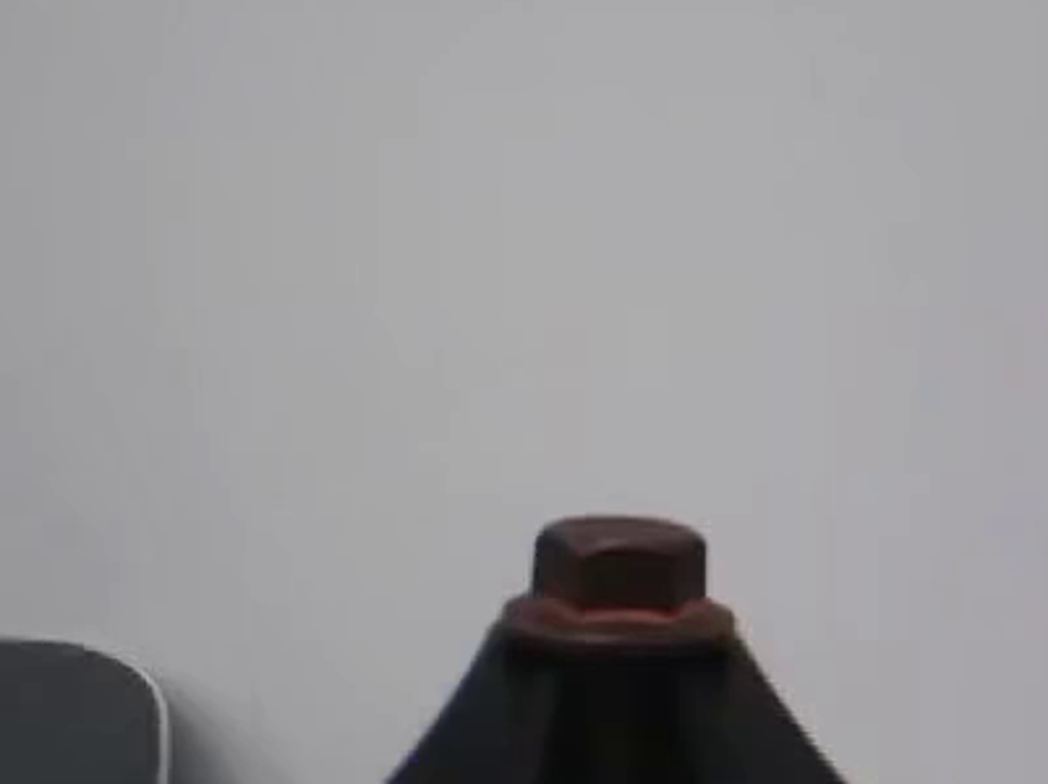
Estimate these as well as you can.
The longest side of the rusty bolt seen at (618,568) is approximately 1.5 centimeters.
